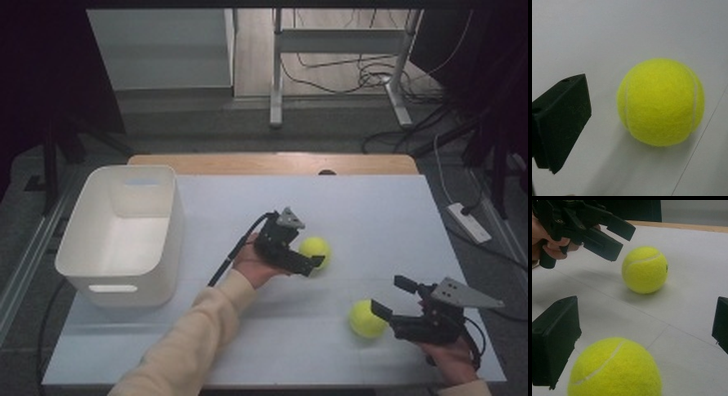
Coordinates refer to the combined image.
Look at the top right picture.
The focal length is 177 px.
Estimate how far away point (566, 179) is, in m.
0.128
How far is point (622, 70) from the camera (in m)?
0.188
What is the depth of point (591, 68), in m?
0.184
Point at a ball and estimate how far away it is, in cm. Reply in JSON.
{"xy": [660, 101], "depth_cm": 10.5}
